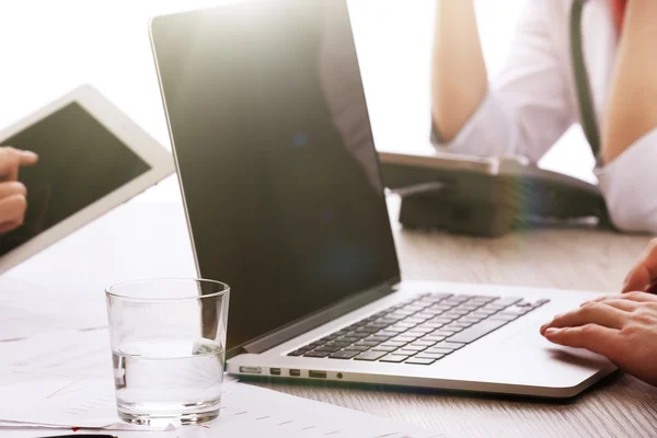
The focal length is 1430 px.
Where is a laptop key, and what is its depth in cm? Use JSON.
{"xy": [477, 331], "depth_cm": 103.7}
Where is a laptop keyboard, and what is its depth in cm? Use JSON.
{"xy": [419, 329], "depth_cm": 103.7}
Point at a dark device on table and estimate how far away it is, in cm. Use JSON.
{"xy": [486, 194], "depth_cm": 148.8}
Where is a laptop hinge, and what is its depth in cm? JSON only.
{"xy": [315, 320], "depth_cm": 105.7}
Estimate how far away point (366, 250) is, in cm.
117.0
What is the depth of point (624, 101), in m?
1.640
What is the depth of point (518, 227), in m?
1.563
